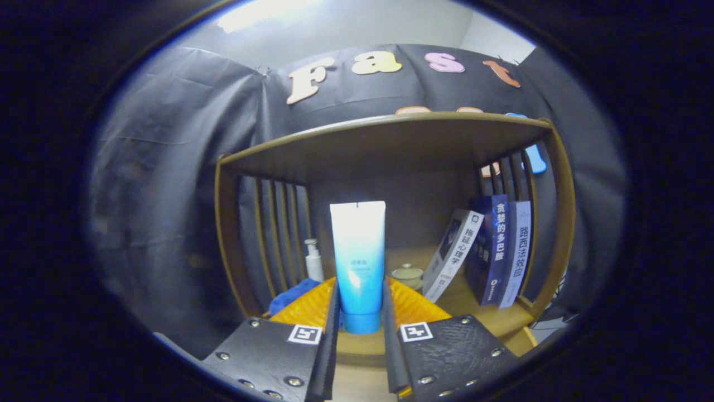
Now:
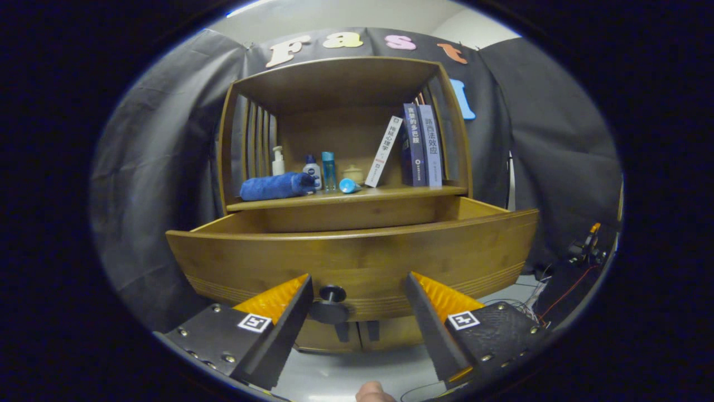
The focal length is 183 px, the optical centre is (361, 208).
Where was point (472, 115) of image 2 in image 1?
[543, 165]
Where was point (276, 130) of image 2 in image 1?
[307, 203]
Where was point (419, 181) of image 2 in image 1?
[489, 301]
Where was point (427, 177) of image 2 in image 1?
[499, 298]
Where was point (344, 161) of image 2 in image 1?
[397, 251]
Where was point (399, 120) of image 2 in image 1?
[479, 218]
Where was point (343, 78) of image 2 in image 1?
[399, 147]
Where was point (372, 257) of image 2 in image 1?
out of view
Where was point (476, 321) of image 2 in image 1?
on the gripper
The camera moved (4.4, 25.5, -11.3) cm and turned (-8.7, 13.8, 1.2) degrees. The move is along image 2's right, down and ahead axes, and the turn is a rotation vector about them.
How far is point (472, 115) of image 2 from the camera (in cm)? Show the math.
Same point in image 1: (543, 165)
Lens distortion: too large to triangulate
Depth ≈ 67.3 cm
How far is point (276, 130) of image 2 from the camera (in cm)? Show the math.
Same point in image 1: (307, 203)
Lens distortion: too large to triangulate
Depth ≈ 59.3 cm
